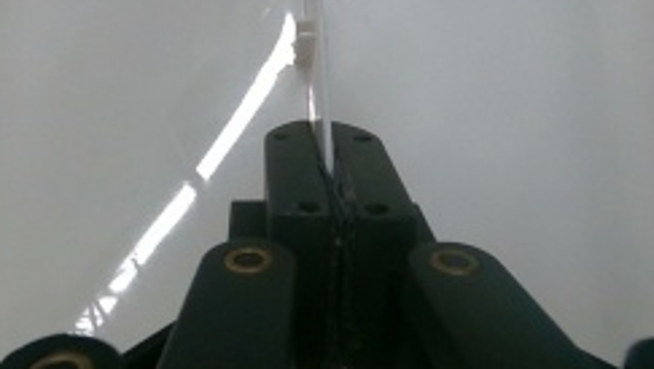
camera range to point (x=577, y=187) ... 182 mm
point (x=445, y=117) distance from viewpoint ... 184 mm
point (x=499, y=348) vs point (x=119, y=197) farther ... point (x=119, y=197)
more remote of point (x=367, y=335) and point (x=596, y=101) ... point (x=596, y=101)
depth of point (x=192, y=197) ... 174 mm
